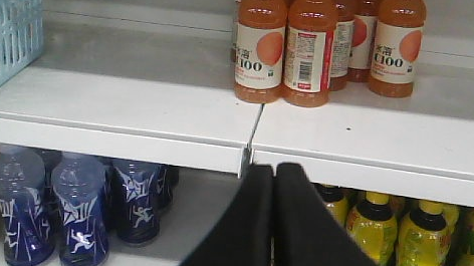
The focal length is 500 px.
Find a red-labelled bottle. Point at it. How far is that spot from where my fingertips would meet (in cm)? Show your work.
Where the fingertips would meet: at (272, 200), depth ≈ 12.0 cm
Red-labelled bottle: at (312, 15), depth ≈ 61.3 cm
Ahead = object depth − fingertip depth = 61.3 − 12.0 = 49.3 cm
Right of the fingertips ≈ 5.0 cm
Down from the fingertips ≈ -10.5 cm
Distance = √(ahead² + right² + down²) = √(49.3² + 5.0² + (-10.5)²) = 50.7 cm
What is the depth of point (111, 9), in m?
0.884
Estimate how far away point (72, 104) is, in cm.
61.7
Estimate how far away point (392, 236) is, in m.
0.665
